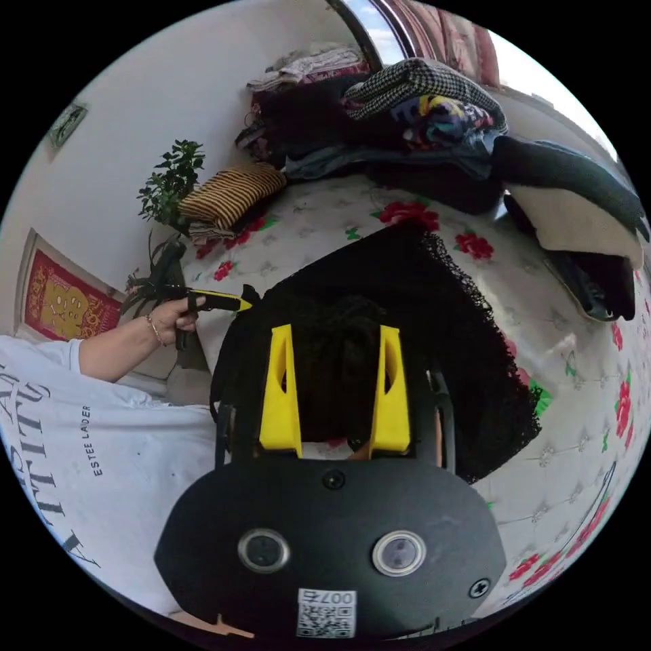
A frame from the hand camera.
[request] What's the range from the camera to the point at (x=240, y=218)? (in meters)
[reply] 0.603 m
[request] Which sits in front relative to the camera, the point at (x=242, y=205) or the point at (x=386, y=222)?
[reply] the point at (x=386, y=222)
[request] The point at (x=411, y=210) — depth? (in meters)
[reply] 0.432 m
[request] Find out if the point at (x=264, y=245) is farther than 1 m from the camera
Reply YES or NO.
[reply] NO
